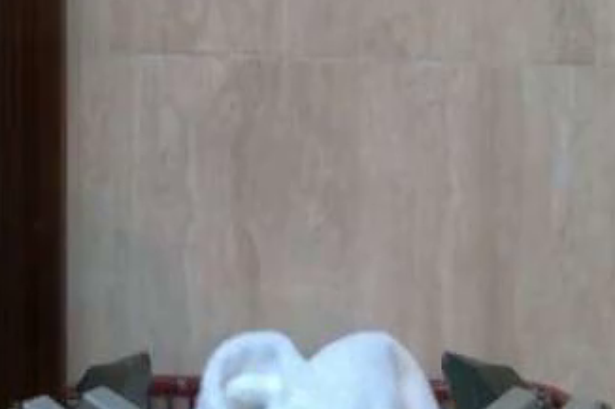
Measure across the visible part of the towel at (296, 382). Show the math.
Actual span ≈ 16.2 cm
Endpoints: (203, 382), (429, 384)
Apparent span = √((429 - 203)² + (384 - 382)²) = 226 px
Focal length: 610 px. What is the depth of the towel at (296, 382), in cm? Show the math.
Distance = focal length · actual span / apparent span = 610 · 16.2 / 226 = 43.7 cm
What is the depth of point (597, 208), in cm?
53.5
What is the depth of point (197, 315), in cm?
51.9
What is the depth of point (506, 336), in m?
0.533
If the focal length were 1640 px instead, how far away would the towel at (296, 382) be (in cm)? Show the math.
Distance = focal length · actual span / apparent span = 1640 · 16.2 / 226 = 117.6 cm
